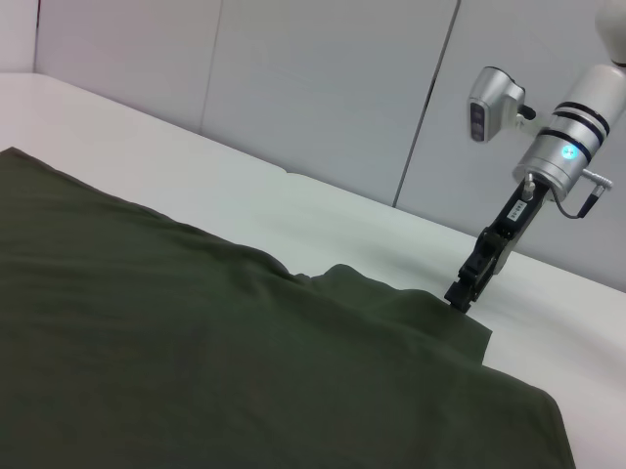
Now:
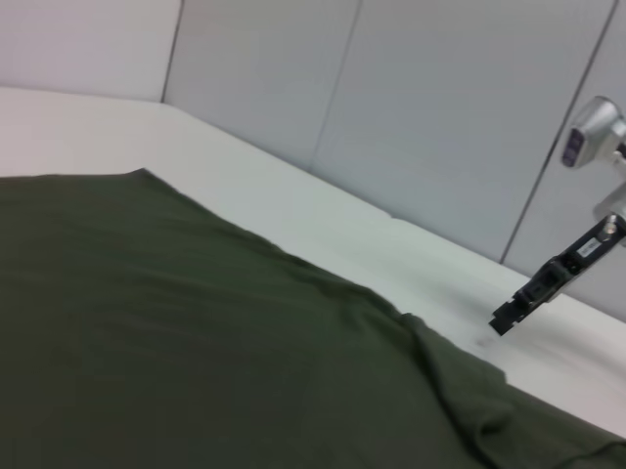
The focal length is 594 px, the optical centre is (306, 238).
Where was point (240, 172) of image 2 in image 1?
[124, 141]
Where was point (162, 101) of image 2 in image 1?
[34, 70]
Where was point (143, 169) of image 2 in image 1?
[12, 148]
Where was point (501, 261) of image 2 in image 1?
[394, 204]
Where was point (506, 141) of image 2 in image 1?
[387, 87]
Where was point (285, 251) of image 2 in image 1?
[173, 220]
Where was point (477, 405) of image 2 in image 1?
[367, 347]
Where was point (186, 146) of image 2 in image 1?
[62, 118]
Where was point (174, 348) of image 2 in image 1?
[53, 335]
